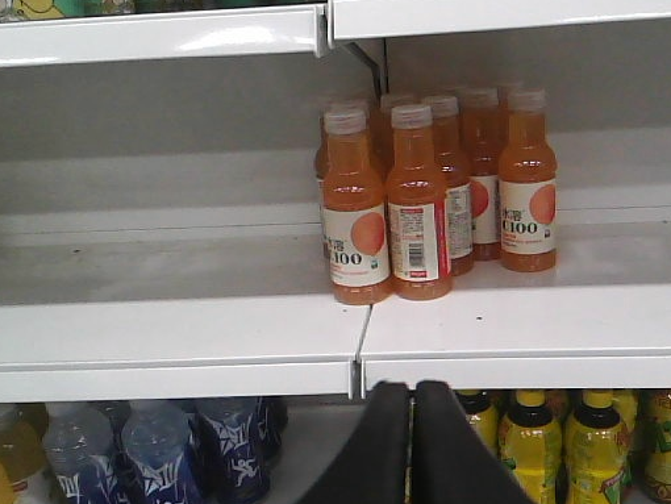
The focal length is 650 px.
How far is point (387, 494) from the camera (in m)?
0.079
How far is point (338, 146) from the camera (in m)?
0.631
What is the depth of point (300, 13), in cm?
46.5
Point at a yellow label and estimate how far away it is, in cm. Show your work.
Position in the image: (595, 452)
Opposite edges: (569, 475), (621, 477)
Size in the image = √((621 − 569)² + (477 − 475)²) = 52 px
True size ≈ 5.3 cm
Distance from the camera = focal length × true size ÷ size in the image = 650 × 5.3 ÷ 52 = 66.2 cm
